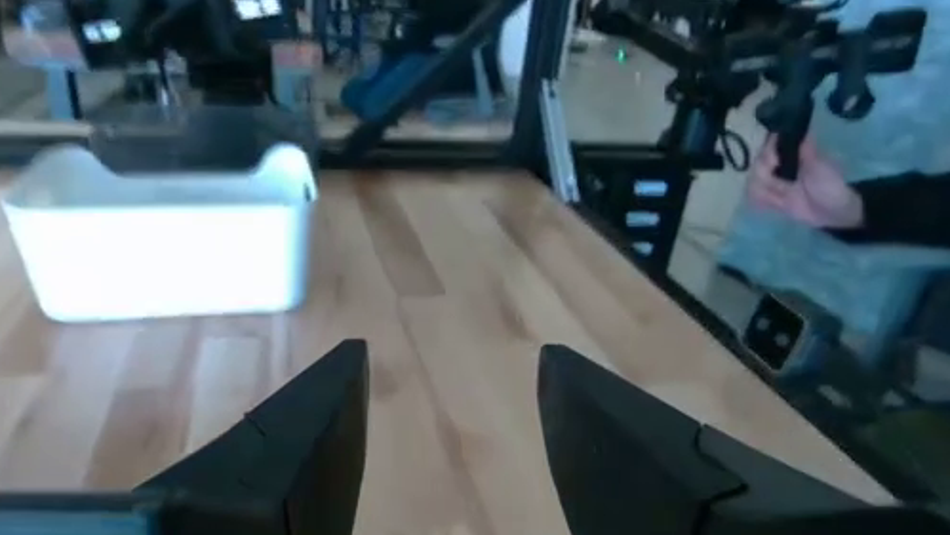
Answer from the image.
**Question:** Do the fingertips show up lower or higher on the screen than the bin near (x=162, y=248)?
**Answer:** lower

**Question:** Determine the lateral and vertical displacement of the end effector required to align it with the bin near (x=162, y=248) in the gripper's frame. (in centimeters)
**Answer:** left by 17.1, down by 6.8

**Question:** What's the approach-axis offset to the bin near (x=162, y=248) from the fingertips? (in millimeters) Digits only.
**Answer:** 281

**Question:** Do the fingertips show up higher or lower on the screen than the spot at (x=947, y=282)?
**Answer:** lower

